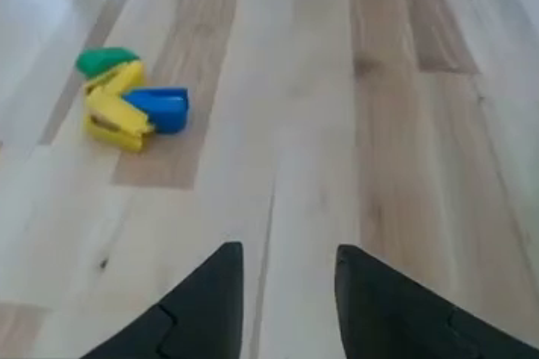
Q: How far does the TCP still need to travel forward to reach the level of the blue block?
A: 18.7 centimetres
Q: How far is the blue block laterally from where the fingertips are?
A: left: 5.9 centimetres
